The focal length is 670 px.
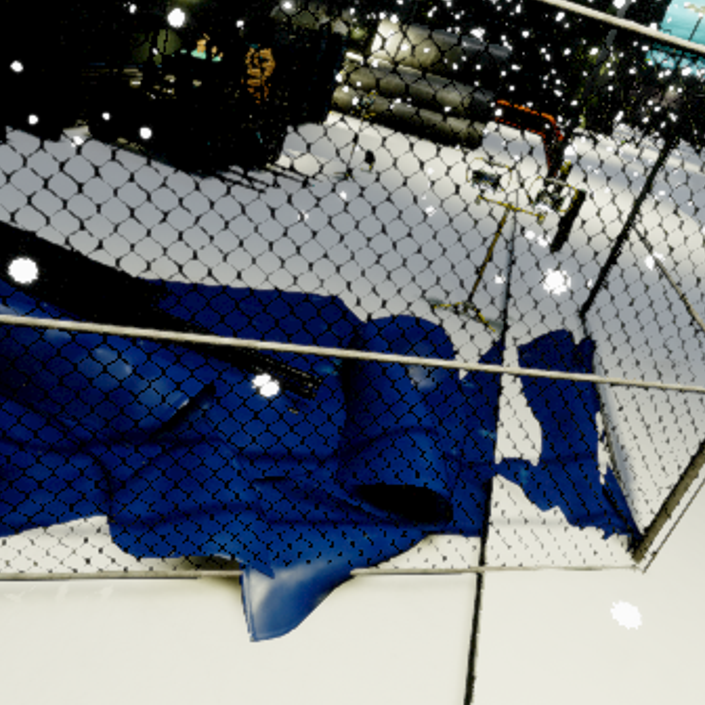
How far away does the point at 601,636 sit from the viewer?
4.21m

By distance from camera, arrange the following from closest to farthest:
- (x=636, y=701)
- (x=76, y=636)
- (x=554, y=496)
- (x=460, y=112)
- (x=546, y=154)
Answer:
(x=76, y=636) → (x=636, y=701) → (x=554, y=496) → (x=460, y=112) → (x=546, y=154)

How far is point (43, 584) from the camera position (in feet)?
10.7

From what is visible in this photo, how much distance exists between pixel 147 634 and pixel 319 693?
88 centimetres

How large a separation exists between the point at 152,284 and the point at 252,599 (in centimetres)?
368

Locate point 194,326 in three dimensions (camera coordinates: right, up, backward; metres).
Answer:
(-1.46, 0.24, -5.90)

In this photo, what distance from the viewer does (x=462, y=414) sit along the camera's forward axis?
606 centimetres

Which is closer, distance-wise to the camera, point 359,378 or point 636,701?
point 636,701

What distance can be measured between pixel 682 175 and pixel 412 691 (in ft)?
151

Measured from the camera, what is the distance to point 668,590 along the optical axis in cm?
484

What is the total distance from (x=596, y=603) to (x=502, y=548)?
59cm

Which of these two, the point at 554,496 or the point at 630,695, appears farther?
the point at 554,496

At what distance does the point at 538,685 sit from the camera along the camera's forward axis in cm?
371

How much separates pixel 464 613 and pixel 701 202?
3183 centimetres

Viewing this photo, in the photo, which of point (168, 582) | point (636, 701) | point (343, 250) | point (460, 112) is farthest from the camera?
point (460, 112)

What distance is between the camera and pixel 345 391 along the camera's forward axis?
5.76m

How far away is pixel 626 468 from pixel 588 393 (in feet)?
3.39

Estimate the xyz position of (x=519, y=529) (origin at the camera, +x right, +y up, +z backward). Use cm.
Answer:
(107, -117, -485)

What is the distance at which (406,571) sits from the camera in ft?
13.4

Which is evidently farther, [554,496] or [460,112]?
[460,112]

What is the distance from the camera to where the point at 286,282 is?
26.2ft

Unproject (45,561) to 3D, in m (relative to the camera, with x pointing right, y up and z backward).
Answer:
(-1.63, -1.09, -3.38)

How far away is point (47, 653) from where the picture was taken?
117 inches
